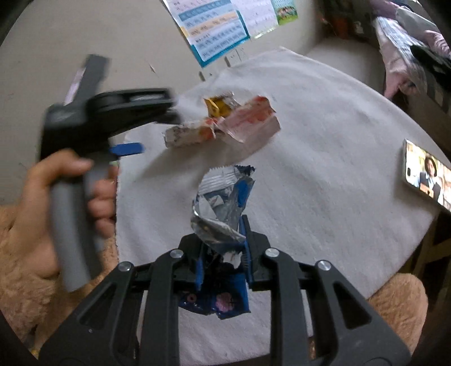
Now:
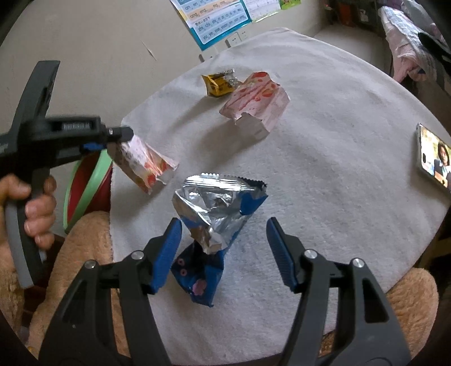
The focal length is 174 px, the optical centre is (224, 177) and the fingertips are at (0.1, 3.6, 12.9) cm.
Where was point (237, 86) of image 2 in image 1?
[236, 108]
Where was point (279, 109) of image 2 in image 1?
[273, 132]
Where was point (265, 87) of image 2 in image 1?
[262, 111]
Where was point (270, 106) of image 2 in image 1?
[265, 128]
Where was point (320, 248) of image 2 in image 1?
[309, 256]
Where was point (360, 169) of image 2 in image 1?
[346, 185]
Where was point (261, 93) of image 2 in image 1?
[257, 117]
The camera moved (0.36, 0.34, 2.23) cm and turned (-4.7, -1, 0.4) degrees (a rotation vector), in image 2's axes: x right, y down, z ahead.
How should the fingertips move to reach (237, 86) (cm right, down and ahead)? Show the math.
In image 1: (236, 108)
Lens distortion: too large to triangulate
Estimated depth ≈ 24.7 cm
Right of the camera ≈ 2.1 cm
Down from the camera ≈ -14.5 cm
From the fingertips = (right, down, depth) − fingertips = (2.1, -14.5, 24.7) − (0.1, 3.6, 12.9) = (2.0, -18.1, 11.8) cm
Would closing now pinch that exact spot? no
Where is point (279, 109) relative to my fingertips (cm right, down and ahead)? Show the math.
In image 1: (273, 132)
Lens distortion: small
Corrected for the turn = (273, 132) rotated by (4.7, 1, -0.4) degrees = (277, 116)
Parallax in y = 116 − 109 = 7 px, too small to triangulate
Estimated depth ≈ 19.4 cm
Right of the camera ≈ 6.7 cm
Down from the camera ≈ -8.3 cm
From the fingertips = (right, down, depth) − fingertips = (6.7, -8.3, 19.4) − (0.1, 3.6, 12.9) = (6.6, -11.9, 6.5) cm
Would closing now pinch that exact spot? no
